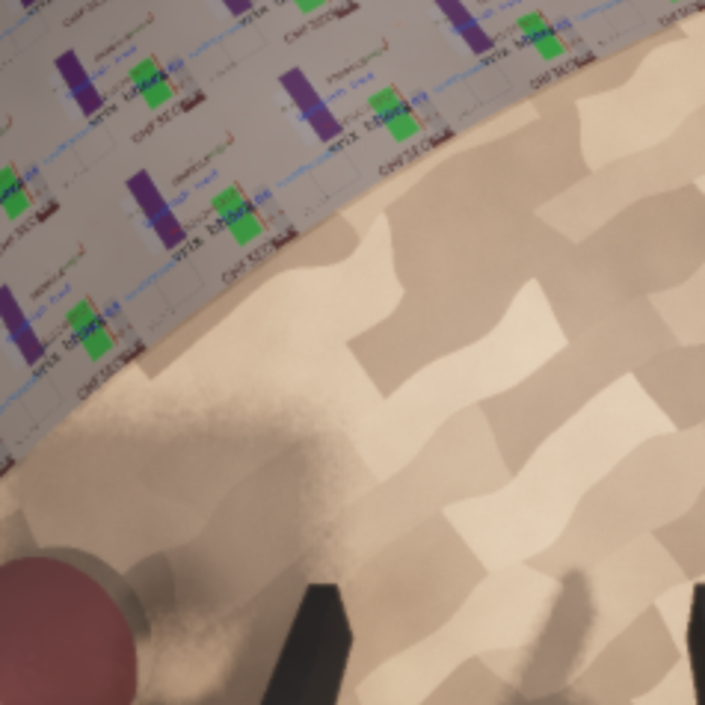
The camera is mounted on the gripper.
Query: How do point column 333, row 235 and point column 199, row 57 compare, which is closer to the camera?
Result: Point column 333, row 235
Query: Along the camera's depth axis, how much farther is point column 22, row 327 than point column 691, row 336? No need to be exact.
Result: 38 inches
Query: Say the depth of point column 505, row 345. No need to be exact.
Result: 8 inches
Query: What distance is there between point column 199, row 57 and point column 691, row 336? No need to be exact.
Result: 46 inches
Query: Is point column 176, row 487 more than 4 inches from where the picture was taken? Answer yes or no.
Result: Yes
Query: Less than 3.3 inches from the camera: is that where point column 111, row 442 is? Answer yes or no.
Result: No
